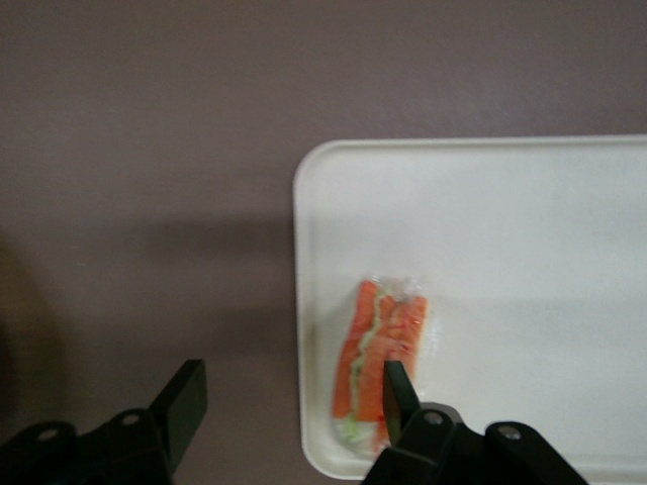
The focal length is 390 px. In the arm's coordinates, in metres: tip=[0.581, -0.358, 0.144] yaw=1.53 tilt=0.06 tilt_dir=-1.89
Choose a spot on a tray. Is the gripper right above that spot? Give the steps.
Tray: pixel (520, 231)
Going straight down, the gripper lands at: (320, 290)
Error right in the image ≈ 0.146 m
Error up in the image ≈ 0.045 m
Image right, in the arm's axes = (cos(yaw), sin(yaw)) = (cos(1.53), sin(1.53)) = (0.041, 0.999)
Image up, in the arm's axes = (-sin(yaw), cos(yaw)) = (-0.999, 0.041)
Move = error right × image right + error up × image up = 0.146 × (0.041, 0.999) + 0.045 × (-0.999, 0.041) = (-0.039, 0.148) m
Target = tip + move = (0.581, -0.358) + (-0.039, 0.148) = (0.542, -0.210) m
Distance to move = √((-0.039)² + 0.148²) = 0.153 m
Lined up (within 0.02 m)? 0.153 ≥ 0.02, so no
